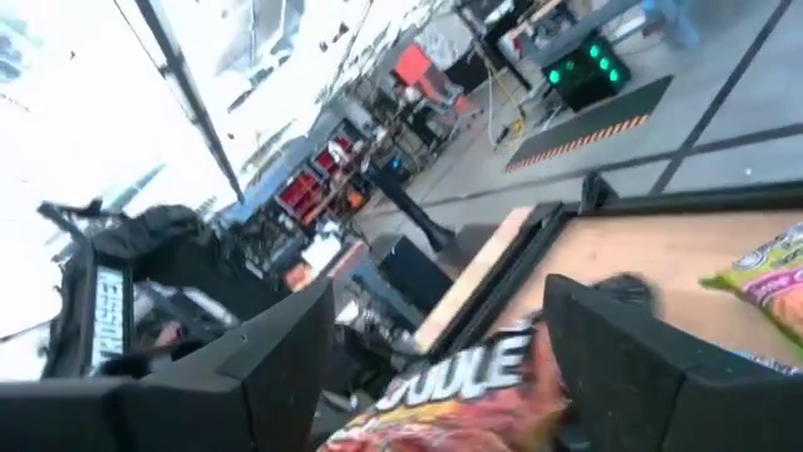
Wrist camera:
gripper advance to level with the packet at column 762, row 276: 167 millimeters
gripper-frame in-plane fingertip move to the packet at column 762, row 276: right by 254 millimeters; down by 84 millimeters
